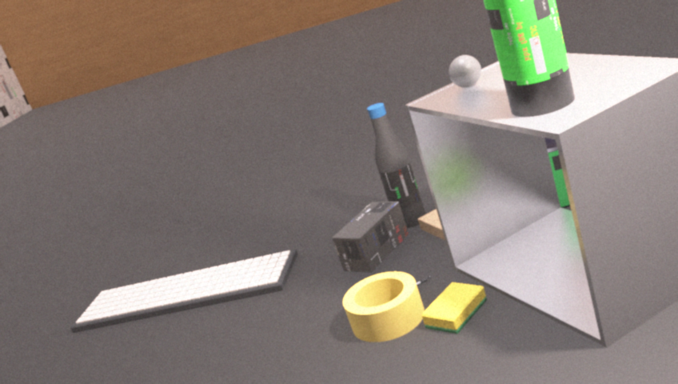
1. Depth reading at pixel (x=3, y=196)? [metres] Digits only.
2.66
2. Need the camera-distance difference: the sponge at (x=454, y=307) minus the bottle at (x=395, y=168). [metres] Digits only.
-0.29
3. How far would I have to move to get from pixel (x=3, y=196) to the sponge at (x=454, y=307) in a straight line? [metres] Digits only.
2.13
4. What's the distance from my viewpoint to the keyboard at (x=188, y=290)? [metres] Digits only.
1.38
